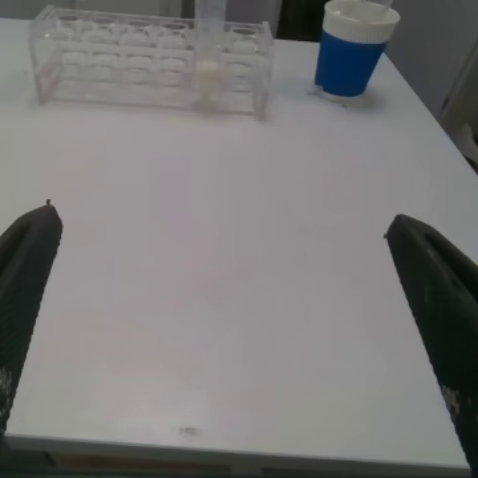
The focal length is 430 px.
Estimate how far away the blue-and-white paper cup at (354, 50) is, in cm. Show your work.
Physical size: about 6.2 cm
Edge pixels: (321, 46), (380, 54)
Size in the image = sqrt((380 - 321)^2 + (54 - 46)^2) = 60 px
Depth = focal length * physical size / size in the image = 430 * 6.2 / 60 = 44.4 cm
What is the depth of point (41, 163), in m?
0.375
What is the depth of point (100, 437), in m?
0.214
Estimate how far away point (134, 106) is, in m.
0.455
